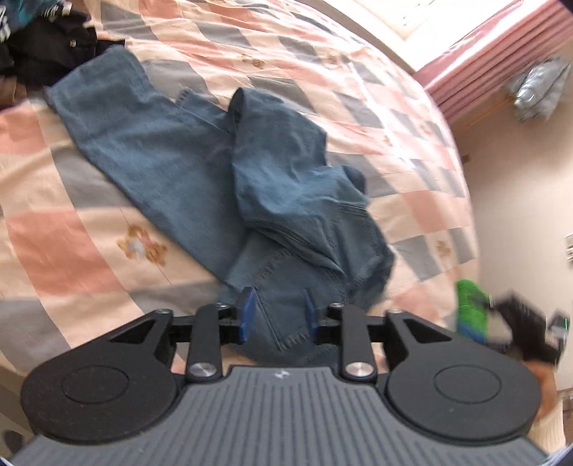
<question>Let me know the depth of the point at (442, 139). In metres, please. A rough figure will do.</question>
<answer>about 1.01 metres</answer>
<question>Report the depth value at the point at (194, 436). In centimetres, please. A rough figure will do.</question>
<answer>about 4 centimetres</answer>
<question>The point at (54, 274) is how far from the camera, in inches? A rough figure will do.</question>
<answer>about 10 inches</answer>
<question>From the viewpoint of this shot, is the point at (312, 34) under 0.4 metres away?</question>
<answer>no</answer>
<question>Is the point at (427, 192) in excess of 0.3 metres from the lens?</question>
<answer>yes</answer>
